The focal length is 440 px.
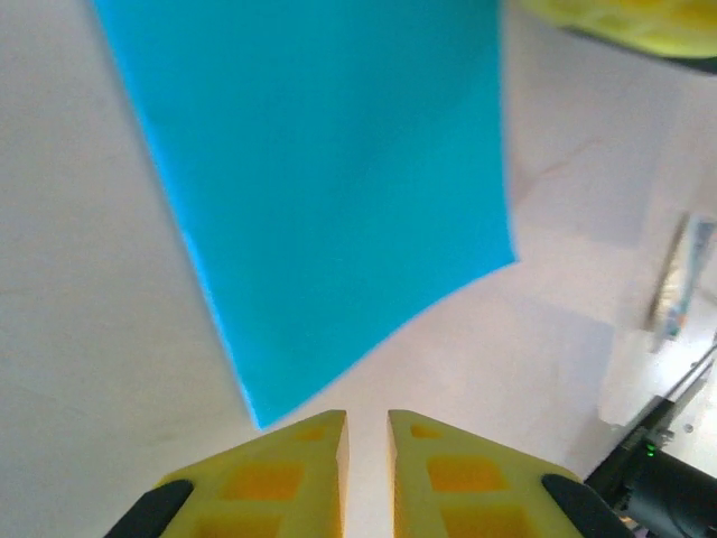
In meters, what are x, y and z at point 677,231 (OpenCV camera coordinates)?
(0.209, -0.024, 0.286)

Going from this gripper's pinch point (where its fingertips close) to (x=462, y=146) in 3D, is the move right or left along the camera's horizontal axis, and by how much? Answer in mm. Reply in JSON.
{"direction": "right", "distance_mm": 27}

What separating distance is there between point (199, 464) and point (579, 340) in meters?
0.208

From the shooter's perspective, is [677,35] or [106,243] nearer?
[106,243]

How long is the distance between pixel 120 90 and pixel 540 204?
0.448 ft

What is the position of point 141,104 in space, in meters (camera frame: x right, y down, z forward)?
(-0.034, -0.025, 0.068)

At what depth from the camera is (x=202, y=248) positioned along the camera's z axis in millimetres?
81

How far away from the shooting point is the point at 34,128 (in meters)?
0.060

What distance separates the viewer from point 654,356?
34.8 cm

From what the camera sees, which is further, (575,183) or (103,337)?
(575,183)

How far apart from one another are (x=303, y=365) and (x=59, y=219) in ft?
0.194

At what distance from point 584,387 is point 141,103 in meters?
0.263

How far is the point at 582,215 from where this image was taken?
0.183m

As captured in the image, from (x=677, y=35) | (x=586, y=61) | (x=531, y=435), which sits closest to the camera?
(x=677, y=35)

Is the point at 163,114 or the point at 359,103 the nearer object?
the point at 163,114

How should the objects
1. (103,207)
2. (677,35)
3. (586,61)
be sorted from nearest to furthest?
(103,207) < (677,35) < (586,61)

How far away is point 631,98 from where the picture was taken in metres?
0.181

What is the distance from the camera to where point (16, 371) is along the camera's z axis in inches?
2.65

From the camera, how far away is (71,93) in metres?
0.062

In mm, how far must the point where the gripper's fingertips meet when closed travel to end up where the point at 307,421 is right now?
16

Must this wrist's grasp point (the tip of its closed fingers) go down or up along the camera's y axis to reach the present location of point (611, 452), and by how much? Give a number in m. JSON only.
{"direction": "down", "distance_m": 0.111}

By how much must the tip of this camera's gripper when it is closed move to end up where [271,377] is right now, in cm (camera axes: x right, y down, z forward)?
(-2.1, -1.0, 0.6)

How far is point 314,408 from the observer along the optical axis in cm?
11.2

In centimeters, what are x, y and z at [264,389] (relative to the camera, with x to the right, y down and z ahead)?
(-2.1, 2.7, 9.9)

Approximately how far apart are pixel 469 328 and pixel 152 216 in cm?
10.9

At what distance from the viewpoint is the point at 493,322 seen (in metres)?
0.159
